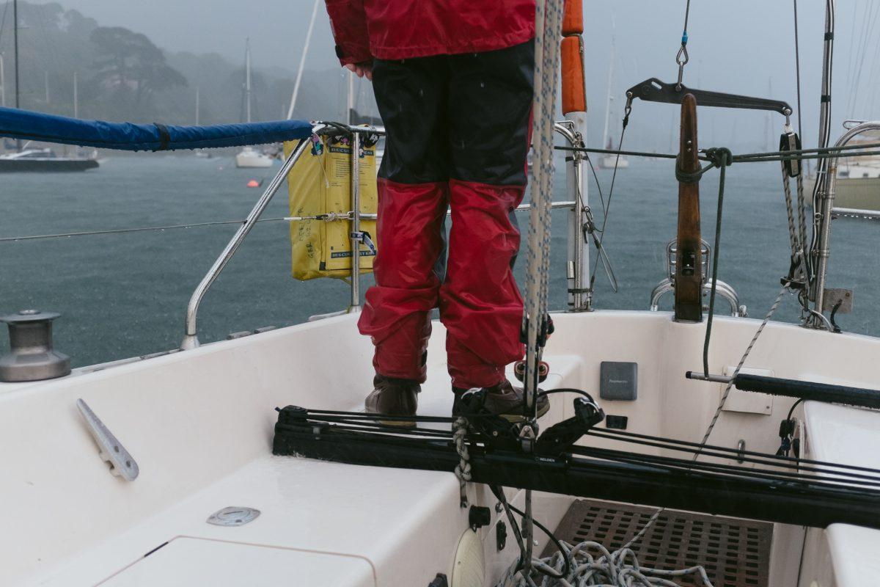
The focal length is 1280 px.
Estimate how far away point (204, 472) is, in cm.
279.7
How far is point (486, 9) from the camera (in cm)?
274.1
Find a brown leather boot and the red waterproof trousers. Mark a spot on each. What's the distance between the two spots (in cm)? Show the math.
Brown leather boot: pixel (501, 401), depth: about 299.6 cm
Red waterproof trousers: pixel (482, 197), depth: about 286.8 cm
Offset in the image plane: about 47.2 cm
Depth offset = 299.6 - 286.8 = 12.8 cm
Total distance = sqrt(offset in the image plane^2 + depth offset^2) = sqrt(47.2^2 + 12.8^2) = 48.9 cm
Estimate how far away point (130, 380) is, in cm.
272.7
